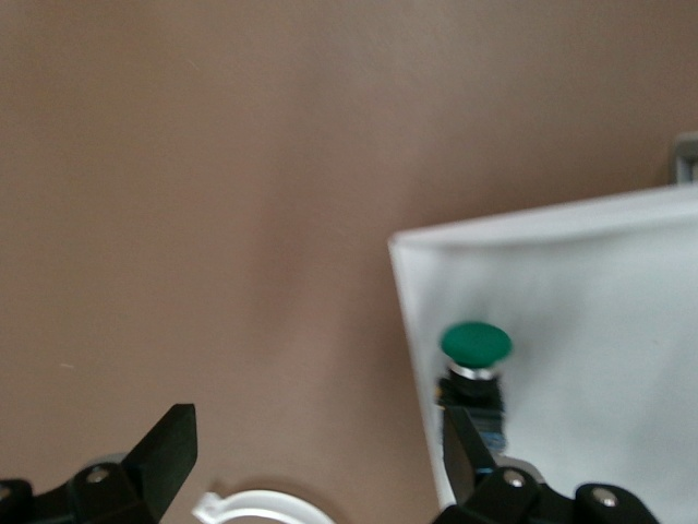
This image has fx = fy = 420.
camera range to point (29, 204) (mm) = 382
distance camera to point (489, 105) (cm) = 28
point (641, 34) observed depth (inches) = 10
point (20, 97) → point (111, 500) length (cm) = 39
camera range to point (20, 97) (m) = 0.35
